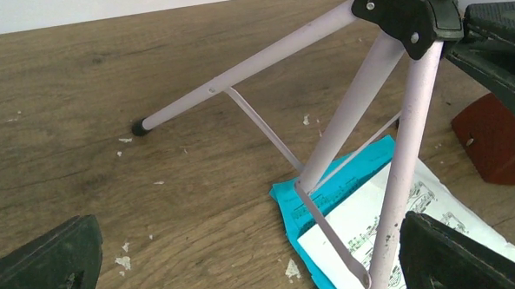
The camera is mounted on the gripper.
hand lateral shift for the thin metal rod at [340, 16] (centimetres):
right by 5.4
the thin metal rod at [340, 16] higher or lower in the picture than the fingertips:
higher
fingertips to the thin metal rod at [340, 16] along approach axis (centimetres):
13.4
